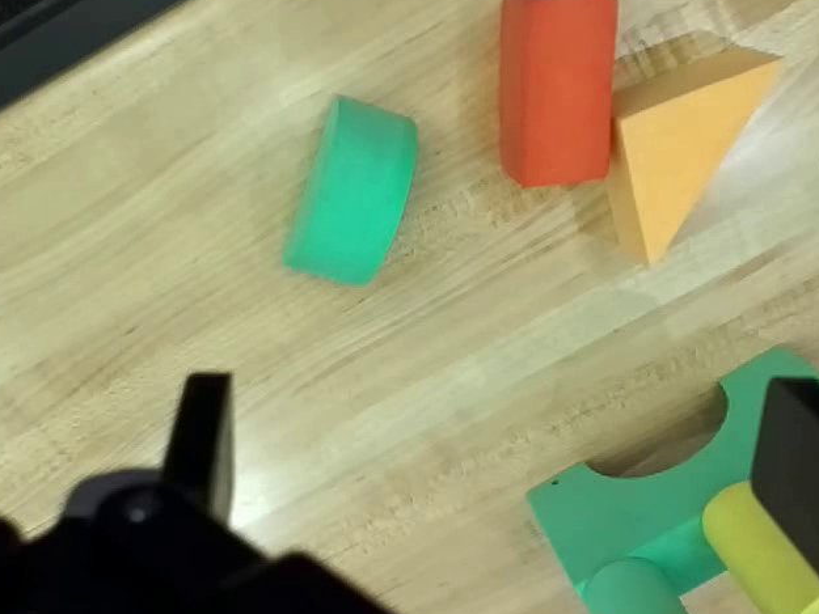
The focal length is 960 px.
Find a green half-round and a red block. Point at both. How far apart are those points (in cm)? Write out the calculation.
Green half-round: at (353, 189), depth ~ 39.4 cm
Red block: at (558, 88), depth ~ 38.5 cm
Gap across the image ~ 9.1 cm
Depth gap = 39.4 - 38.5 = 0.9 cm
Distance = sqrt(gap across the image**2 + depth gap**2) = sqrt(9.1**2 + 0.9**2) = 9.1 cm
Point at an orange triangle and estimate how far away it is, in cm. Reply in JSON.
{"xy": [692, 143], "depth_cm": 40.2}
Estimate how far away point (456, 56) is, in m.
0.41
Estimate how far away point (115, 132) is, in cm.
41.0
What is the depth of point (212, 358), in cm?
45.6
